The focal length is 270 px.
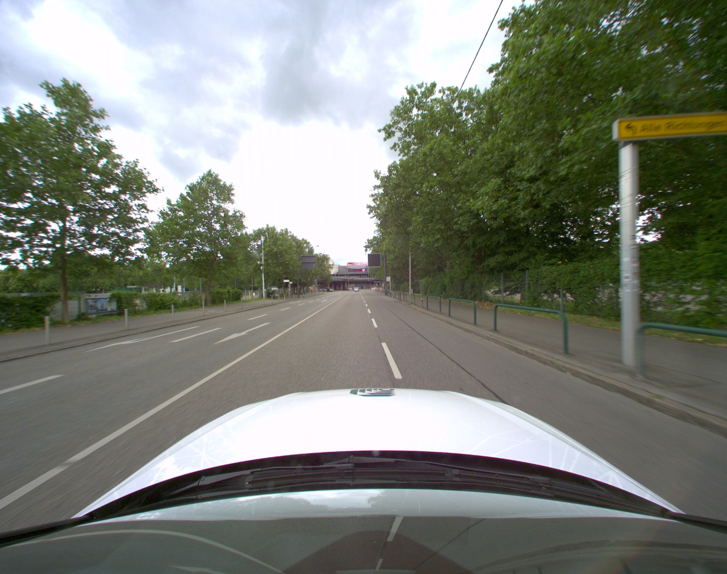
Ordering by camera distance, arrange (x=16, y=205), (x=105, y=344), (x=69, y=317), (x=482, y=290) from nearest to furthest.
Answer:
(x=105, y=344) < (x=16, y=205) < (x=69, y=317) < (x=482, y=290)

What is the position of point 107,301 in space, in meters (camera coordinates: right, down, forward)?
(-15.52, 0.98, 16.19)

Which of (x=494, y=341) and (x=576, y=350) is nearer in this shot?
(x=576, y=350)

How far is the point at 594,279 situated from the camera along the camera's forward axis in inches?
405

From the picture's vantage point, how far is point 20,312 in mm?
11681

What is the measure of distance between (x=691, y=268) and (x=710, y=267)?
0.34 metres

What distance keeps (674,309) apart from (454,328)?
586 centimetres

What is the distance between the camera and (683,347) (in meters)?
5.66

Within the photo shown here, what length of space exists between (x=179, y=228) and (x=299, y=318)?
18023 millimetres

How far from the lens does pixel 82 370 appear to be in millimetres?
5778

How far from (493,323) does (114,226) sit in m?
17.0

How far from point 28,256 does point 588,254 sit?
27575 mm

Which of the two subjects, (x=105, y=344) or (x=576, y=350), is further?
(x=105, y=344)

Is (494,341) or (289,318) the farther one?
(289,318)

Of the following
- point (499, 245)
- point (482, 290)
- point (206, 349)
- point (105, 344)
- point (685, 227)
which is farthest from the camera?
point (482, 290)

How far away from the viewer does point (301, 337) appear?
867cm

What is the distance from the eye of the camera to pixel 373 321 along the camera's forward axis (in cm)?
1225

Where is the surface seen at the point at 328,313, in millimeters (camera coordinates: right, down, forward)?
(-2451, 1710, 16804)

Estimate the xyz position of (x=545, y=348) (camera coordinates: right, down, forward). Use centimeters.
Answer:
(399, 141, 614)

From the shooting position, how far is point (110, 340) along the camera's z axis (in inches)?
389

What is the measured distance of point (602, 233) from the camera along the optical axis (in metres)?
13.0

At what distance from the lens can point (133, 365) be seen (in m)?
5.96

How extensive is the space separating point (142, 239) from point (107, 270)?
3028 mm
